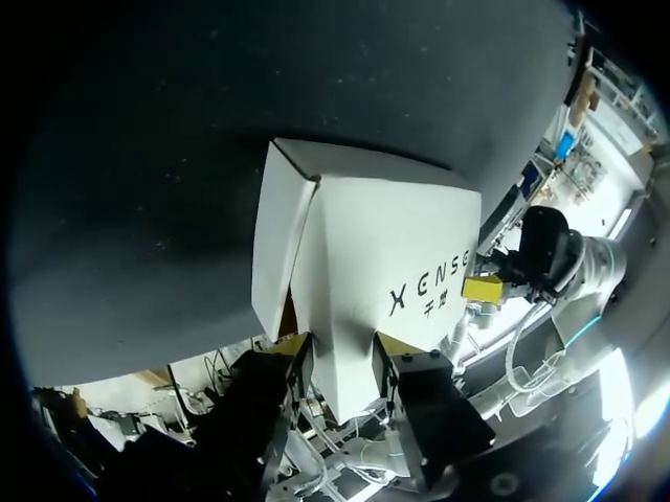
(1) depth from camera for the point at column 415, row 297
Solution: about 14.0 centimetres
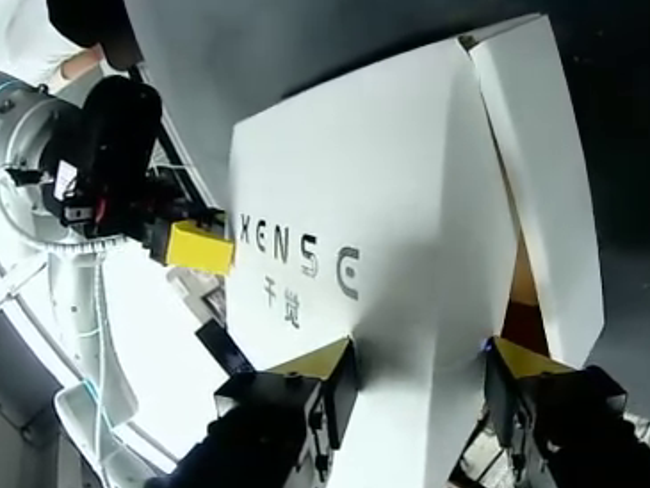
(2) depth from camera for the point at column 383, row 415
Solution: about 11.3 centimetres
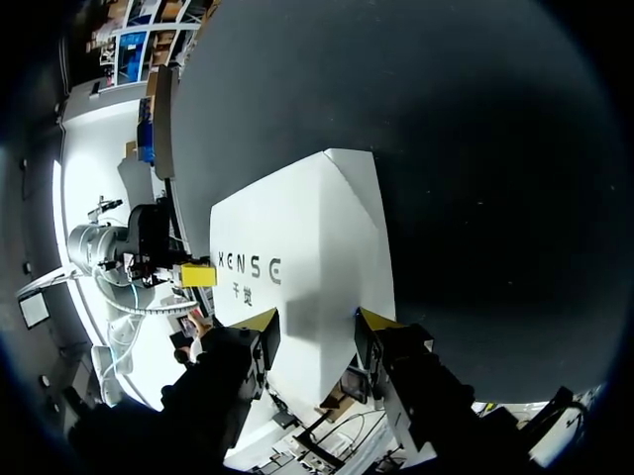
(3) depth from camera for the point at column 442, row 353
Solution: about 11.4 centimetres
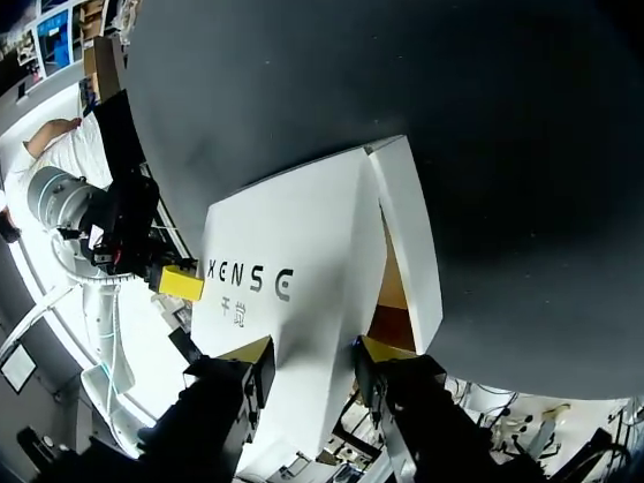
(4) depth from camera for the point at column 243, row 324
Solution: about 15.6 centimetres
